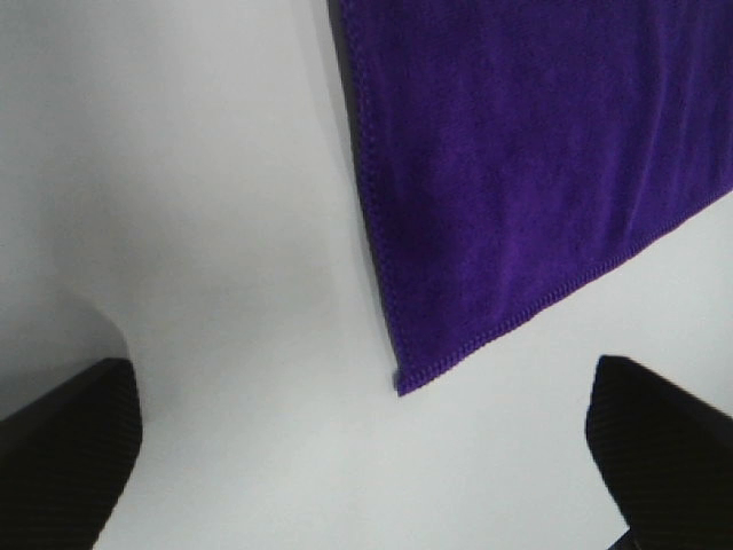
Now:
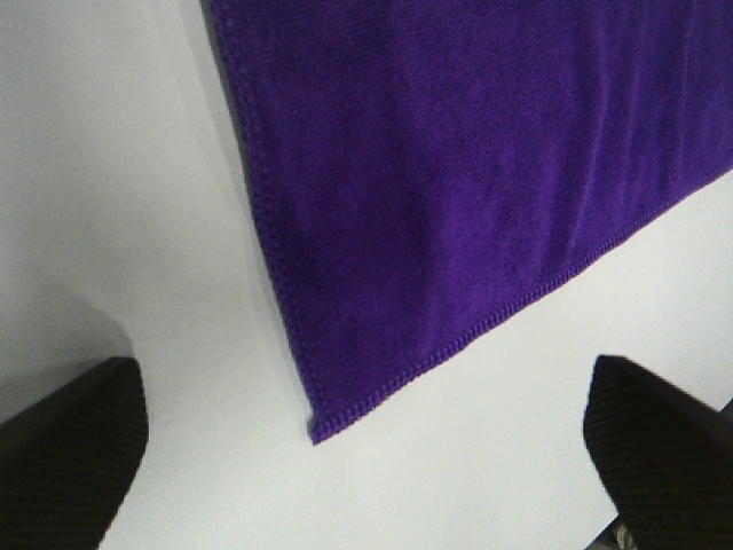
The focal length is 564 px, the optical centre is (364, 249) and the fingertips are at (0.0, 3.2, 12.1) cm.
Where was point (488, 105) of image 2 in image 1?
[560, 90]
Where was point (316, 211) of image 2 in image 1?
[410, 180]
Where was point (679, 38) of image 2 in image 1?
[731, 34]
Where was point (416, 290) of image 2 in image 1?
[492, 259]
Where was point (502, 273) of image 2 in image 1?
[567, 250]
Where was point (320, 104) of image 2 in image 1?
[418, 83]
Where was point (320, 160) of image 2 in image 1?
[415, 134]
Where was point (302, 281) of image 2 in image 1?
[397, 243]
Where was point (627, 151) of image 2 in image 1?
[681, 140]
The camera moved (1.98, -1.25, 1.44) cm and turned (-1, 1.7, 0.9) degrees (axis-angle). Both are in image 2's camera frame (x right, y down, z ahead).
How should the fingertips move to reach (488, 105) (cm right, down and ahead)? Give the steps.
In image 1: (560, 90)
Lens distortion: small
Without the rotation = (560, 90) rotated by (1, -1.7, -0.9) degrees = (540, 78)
Disparity in x = 540 − 488 = 52 px
Pixels from centre = 540 − 364 = 176 px
Depth = (focal length × move right − pixels from centre × move ahead) / disparity = (564 × 1.98 − 176 × 1.44) / 52 = (1116.72 − 253.44) / 52 = 863.28 / 52 = 16.6 cm
Right of the camera = (x − centre x) × depth / focal length = (488 − 364) × 16.6 / 564 = 3.6 cm
Down from the camera = (y − centre y) × depth / focal length = (105 − 249) × 16.6 / 564 = -4.2 cm
Offset = (right, down, depth) − fingertips = (3.6, -4.2, 16.6) − (0.0, 3.2, 12.1) = (3.6, -7.4, 4.5) cm
Would closing now pinch that exact spot? no
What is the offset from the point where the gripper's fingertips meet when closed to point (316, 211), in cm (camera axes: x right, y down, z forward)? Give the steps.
In image 1: (410, 180)
Lens distortion: small
Without the rotation = (410, 180) rotated by (1, -1.7, -0.9) degrees = (392, 170)
Disparity in x = 392 − 316 = 76 px
Pixels from centre = 392 − 364 = 28 px
Depth = (focal length × move right − pixels from centre × move ahead) / disparity = (564 × 1.98 − 28 × 1.44) / 76 = (1116.72 − 40.32) / 76 = 1076.4 / 76 = 14.2 cm
Right of the camera = (x − centre x) × depth / focal length = (316 − 364) × 14.2 / 564 = -1.2 cm
Down from the camera = (y − centre y) × depth / focal length = (211 − 249) × 14.2 / 564 = -1.0 cm
Offset = (right, down, depth) − fingertips = (-1.2, -1.0, 14.2) − (0.0, 3.2, 12.1) = (-1.2, -4.2, 2.1) cm
Would closing now pinch that exact spot? no
